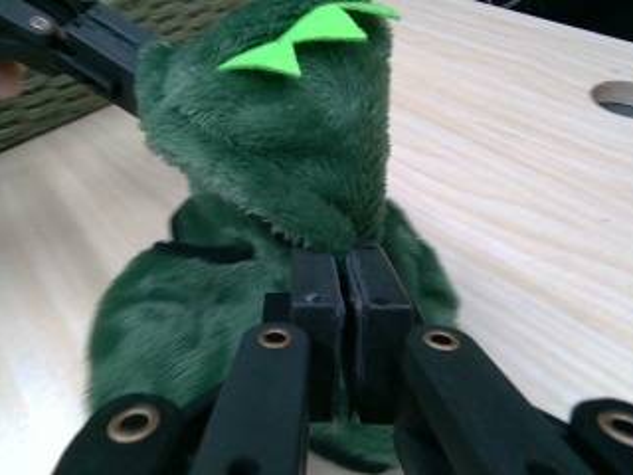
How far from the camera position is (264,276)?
11.6 cm

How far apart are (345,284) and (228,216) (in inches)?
1.53

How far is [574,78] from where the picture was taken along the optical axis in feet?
1.121

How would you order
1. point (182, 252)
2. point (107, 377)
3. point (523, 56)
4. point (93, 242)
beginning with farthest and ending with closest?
point (523, 56), point (93, 242), point (182, 252), point (107, 377)

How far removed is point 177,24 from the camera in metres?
0.355

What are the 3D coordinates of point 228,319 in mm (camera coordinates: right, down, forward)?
(-25, 23, 120)

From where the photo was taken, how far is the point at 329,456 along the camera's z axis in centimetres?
16.7

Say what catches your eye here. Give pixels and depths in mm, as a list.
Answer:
- fur [266,159]: 92 mm

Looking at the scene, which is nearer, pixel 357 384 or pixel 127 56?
pixel 357 384

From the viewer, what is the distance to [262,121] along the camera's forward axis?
0.089 metres

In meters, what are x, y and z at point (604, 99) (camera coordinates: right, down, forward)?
(0.217, -0.104, 0.337)

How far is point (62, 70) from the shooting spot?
152 mm

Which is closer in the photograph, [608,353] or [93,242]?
[608,353]

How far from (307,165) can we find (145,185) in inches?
8.74

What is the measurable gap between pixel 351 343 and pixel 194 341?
0.055 metres

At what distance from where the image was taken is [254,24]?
3.49 inches

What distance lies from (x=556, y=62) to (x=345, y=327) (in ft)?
1.216

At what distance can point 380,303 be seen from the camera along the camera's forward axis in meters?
0.075
